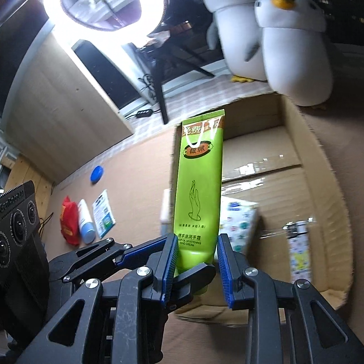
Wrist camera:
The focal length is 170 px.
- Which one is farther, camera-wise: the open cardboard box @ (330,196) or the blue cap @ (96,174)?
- the blue cap
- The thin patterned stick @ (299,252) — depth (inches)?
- 5.4 in
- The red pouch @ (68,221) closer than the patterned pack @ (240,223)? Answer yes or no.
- no
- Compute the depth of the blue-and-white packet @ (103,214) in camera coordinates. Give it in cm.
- 35.6 cm
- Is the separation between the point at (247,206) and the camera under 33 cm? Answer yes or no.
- yes
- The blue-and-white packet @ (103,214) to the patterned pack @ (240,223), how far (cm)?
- 30.3 cm
